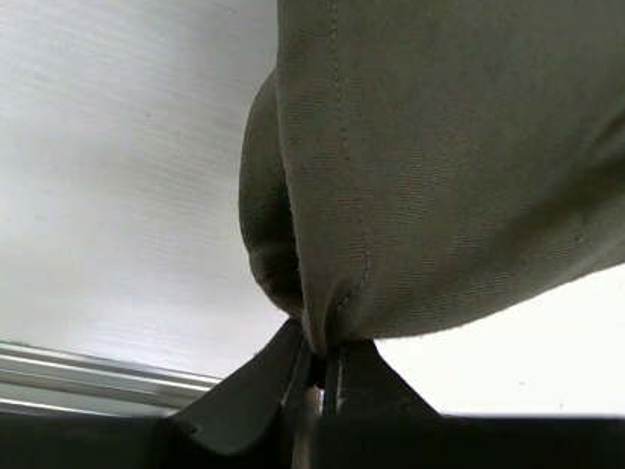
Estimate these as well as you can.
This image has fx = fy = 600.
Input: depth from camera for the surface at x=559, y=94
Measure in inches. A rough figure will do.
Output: about 8 inches
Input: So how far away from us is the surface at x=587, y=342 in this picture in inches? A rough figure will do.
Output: about 12 inches
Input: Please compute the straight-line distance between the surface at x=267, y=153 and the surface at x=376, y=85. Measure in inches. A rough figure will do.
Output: about 2 inches
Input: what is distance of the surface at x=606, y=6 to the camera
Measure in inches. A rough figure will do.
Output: about 8 inches
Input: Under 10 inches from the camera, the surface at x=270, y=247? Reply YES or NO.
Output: YES
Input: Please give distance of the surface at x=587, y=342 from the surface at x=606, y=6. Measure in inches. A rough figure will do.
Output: about 7 inches
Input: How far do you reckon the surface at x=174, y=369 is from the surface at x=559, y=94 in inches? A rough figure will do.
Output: about 9 inches
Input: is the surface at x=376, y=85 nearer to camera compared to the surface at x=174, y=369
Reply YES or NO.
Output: YES
